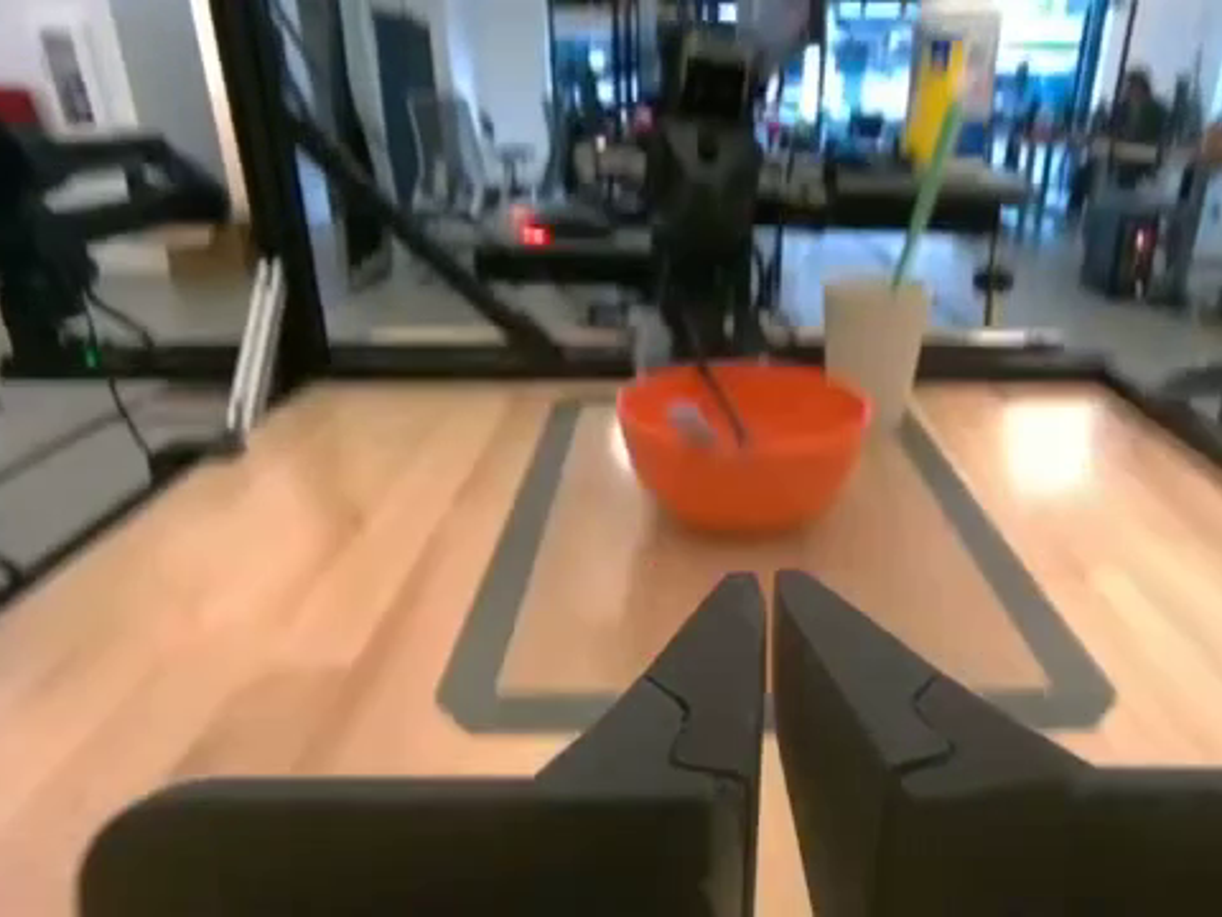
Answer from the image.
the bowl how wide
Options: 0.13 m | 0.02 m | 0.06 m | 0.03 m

0.13 m

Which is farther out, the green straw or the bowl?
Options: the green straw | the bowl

the green straw

